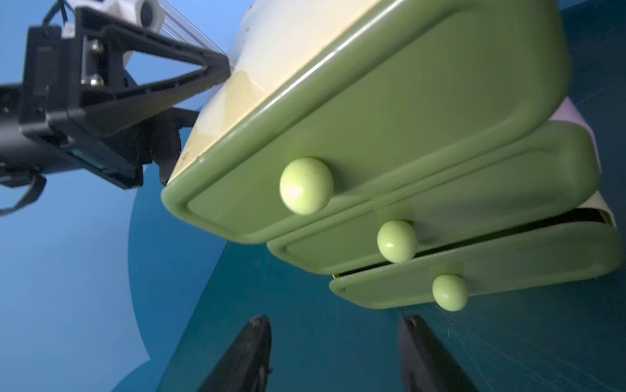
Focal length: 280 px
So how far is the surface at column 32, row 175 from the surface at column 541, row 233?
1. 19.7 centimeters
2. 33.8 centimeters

2. 33.8 centimeters

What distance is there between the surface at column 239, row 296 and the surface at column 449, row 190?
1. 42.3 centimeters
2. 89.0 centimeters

1. 42.3 centimeters

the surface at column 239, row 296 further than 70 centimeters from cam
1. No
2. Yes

1. No

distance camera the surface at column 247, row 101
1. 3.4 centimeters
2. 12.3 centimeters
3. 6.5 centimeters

2. 12.3 centimeters

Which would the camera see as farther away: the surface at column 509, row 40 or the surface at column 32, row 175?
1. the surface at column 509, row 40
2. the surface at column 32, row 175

2. the surface at column 32, row 175

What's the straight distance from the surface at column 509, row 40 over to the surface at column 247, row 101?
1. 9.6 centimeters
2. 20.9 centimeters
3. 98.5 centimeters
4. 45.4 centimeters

1. 9.6 centimeters

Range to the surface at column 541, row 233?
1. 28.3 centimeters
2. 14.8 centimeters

2. 14.8 centimeters

